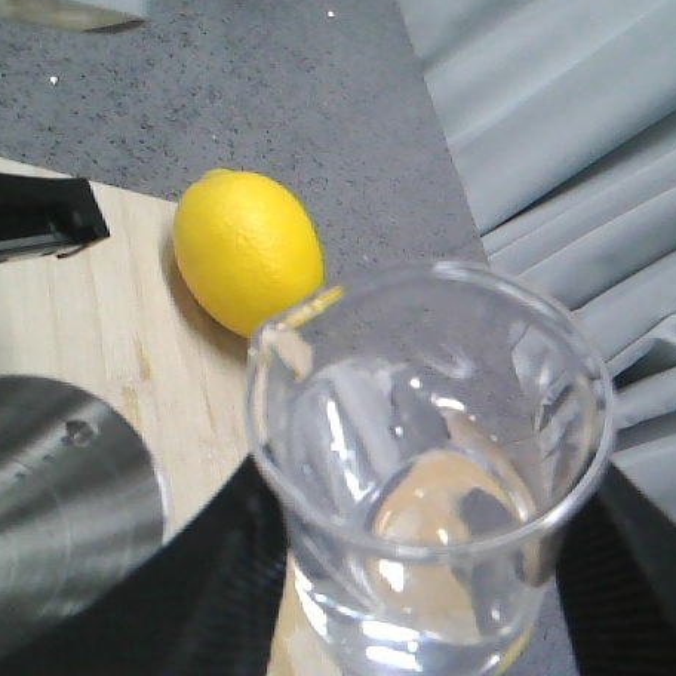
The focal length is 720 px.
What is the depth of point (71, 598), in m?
0.122
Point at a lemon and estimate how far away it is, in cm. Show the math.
Location: (248, 252)
Edge pixels: (186, 282), (300, 204)
Size in pixels = √((300 - 186)² + (282 - 204)²) = 138 px
True size ≈ 6.3 cm
Distance = focal length · true size / size in pixels = 720 · 6.3 / 138 = 32.9 cm
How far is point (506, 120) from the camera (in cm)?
69.5
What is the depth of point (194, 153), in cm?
42.3
